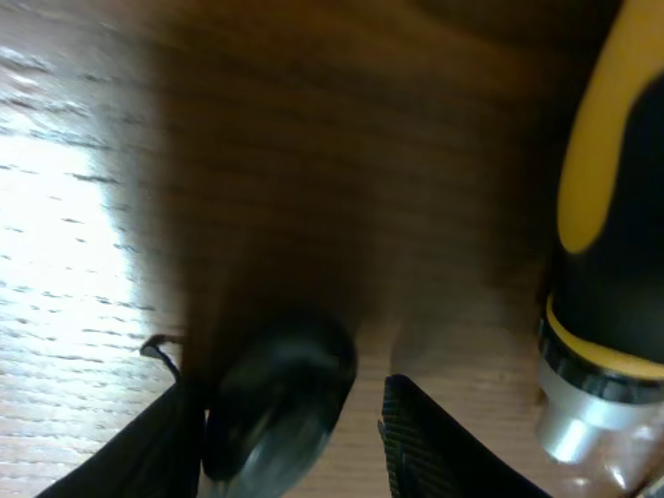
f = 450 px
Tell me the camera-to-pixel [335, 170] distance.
About 7.4 cm.
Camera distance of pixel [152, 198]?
About 7.0 cm.
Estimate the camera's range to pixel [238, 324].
About 8.7 cm.
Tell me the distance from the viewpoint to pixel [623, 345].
About 7.5 cm.
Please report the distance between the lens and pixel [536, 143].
About 7.8 cm.
